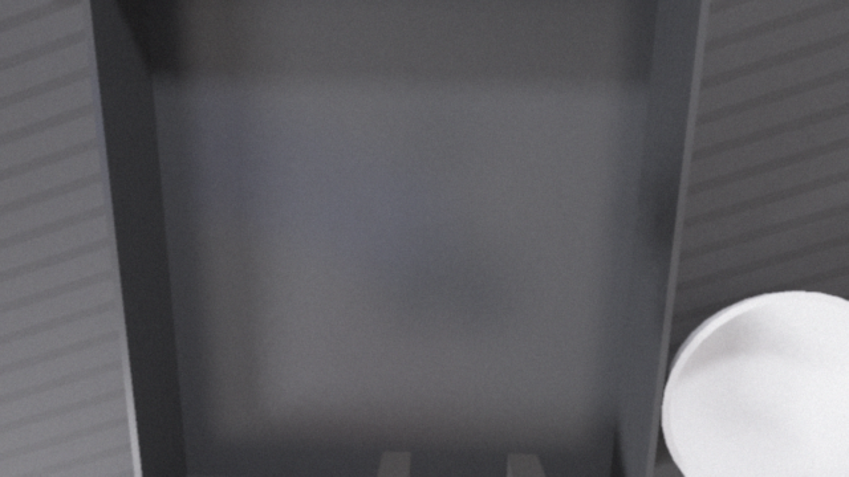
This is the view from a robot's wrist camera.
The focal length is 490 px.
tool tip to point (474, 270) along axis	65 mm
gripper tip distance to the bowl at (763, 390)	148 mm
fingertips to point (464, 269) along approach axis	65 mm
lateral move to align with point (464, 269)	5 mm to the right
